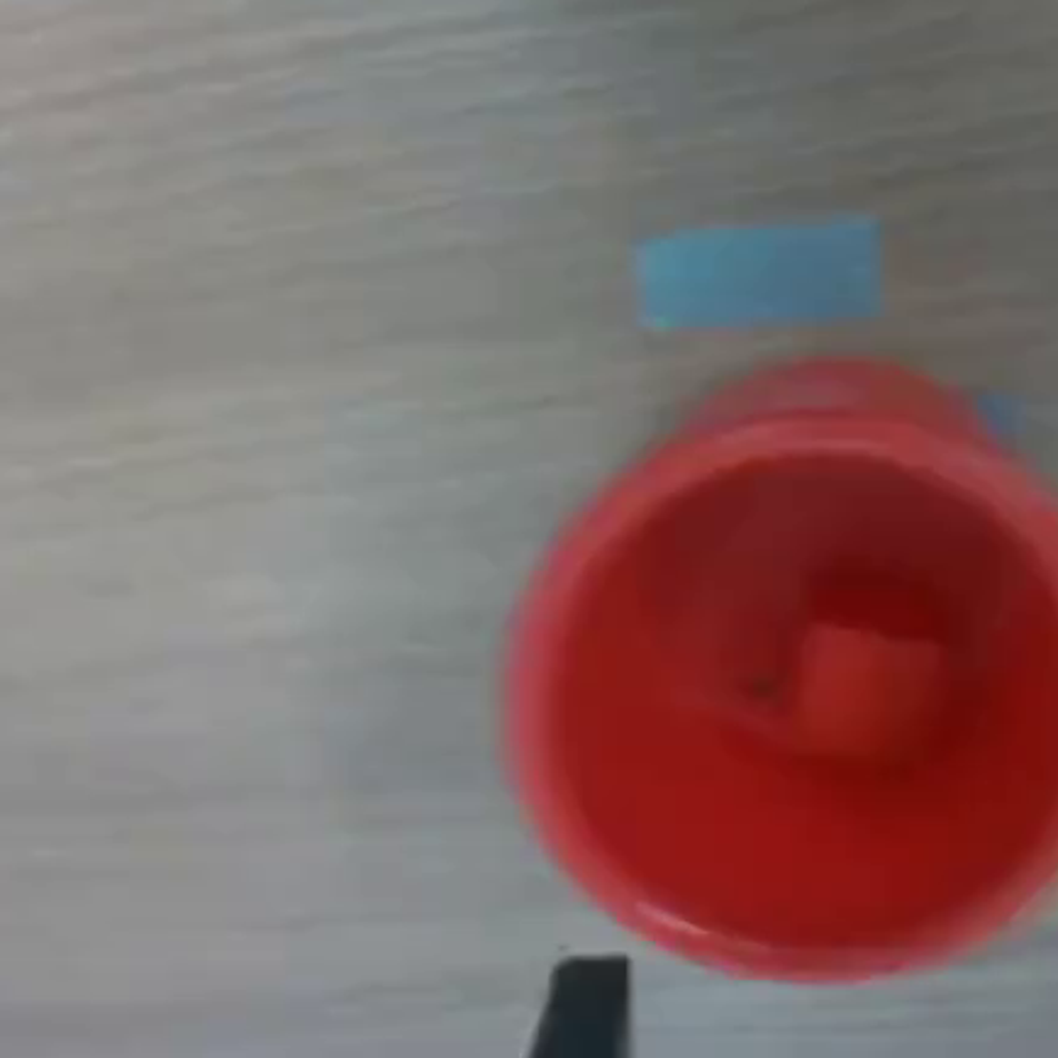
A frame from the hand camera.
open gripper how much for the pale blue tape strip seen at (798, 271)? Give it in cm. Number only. 1.7
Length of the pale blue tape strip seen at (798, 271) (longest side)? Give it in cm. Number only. 4.4
